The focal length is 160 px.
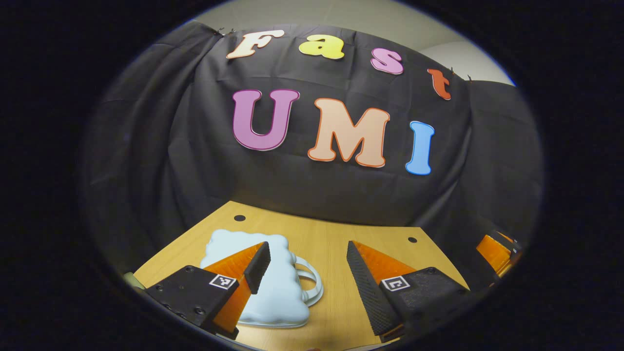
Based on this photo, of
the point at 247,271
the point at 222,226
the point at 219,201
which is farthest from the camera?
the point at 219,201

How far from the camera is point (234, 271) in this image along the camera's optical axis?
0.281 feet

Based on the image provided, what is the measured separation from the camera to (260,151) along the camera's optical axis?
2.164 feet

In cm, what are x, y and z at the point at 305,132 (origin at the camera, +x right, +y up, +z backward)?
(-2.3, 21.6, -62.2)

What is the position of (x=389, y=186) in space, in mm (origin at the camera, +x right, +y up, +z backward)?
(370, -47, -671)

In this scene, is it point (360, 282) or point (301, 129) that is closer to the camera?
point (360, 282)

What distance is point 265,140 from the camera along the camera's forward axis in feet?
2.07

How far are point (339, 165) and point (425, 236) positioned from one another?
0.68 meters

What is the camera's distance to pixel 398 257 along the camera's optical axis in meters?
0.49

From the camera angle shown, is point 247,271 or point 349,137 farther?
point 349,137

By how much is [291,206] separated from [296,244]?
9.52 inches

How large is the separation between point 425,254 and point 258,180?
894 mm

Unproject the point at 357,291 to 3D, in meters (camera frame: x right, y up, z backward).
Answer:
(0.136, -0.379, -0.327)

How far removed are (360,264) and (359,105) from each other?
2.162 feet

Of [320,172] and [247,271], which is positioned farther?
[320,172]

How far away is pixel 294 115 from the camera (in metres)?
0.60

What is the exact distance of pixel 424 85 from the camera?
51.7 centimetres

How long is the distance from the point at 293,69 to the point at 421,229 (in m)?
1.18

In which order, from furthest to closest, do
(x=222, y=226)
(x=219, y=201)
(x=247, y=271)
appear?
(x=219, y=201) → (x=222, y=226) → (x=247, y=271)

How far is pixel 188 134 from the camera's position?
25.27 inches

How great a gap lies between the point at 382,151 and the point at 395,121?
17.6 centimetres

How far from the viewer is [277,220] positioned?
702 millimetres

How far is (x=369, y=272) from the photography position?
90 millimetres
